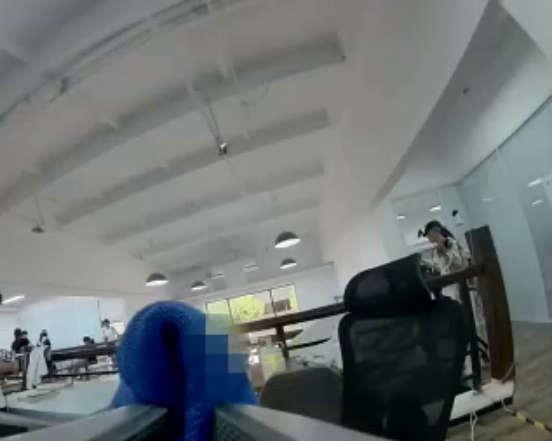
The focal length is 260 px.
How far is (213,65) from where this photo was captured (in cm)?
284.2

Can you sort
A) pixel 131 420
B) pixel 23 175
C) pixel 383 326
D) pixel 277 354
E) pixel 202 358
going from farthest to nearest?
1. pixel 23 175
2. pixel 277 354
3. pixel 383 326
4. pixel 202 358
5. pixel 131 420

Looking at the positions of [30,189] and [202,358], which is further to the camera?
[30,189]

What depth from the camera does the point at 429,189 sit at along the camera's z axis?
4621 mm

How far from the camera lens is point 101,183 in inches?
154.73

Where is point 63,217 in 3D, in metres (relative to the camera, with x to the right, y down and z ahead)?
(-4.067, -0.256, 4.088)

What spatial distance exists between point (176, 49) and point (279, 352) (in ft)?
9.60

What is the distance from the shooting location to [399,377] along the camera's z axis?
0.75 m

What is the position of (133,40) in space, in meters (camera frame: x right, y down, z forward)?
(-1.082, -1.612, 1.905)

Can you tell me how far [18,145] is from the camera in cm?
234.4

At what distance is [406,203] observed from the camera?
4587mm

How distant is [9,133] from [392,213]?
17.285 feet

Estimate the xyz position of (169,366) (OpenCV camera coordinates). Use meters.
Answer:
(-0.039, 0.056, 0.085)

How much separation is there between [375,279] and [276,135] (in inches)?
146.82

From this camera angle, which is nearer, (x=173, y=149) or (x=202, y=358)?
(x=202, y=358)

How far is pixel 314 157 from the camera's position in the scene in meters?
5.21

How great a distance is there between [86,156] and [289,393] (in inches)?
144.19

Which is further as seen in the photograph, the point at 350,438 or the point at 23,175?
the point at 23,175

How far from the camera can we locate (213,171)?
4.69 metres

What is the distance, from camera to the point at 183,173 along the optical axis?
436.5 cm

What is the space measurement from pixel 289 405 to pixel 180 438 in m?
1.19

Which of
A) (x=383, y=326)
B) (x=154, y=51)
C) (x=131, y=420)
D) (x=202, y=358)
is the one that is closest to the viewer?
(x=131, y=420)

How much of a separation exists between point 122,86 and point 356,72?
2.59 metres
